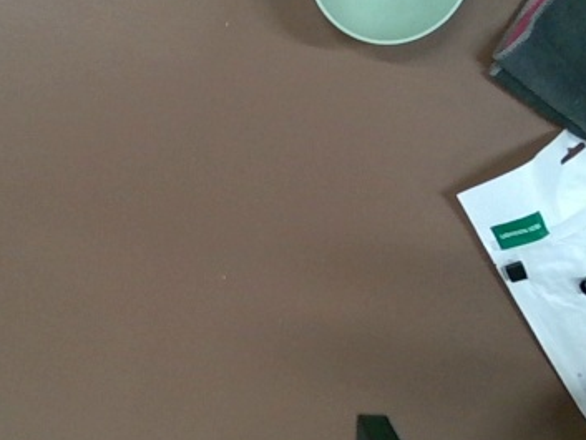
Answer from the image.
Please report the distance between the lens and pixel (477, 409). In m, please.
Somewhere near 0.607m.

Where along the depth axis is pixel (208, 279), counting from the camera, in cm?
About 56.0cm.

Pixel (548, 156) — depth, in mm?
I'd estimate 557mm.

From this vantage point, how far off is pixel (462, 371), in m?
0.598m from the camera.

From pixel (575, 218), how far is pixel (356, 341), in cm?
approx 21.1cm

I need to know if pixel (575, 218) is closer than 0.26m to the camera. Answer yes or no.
No.

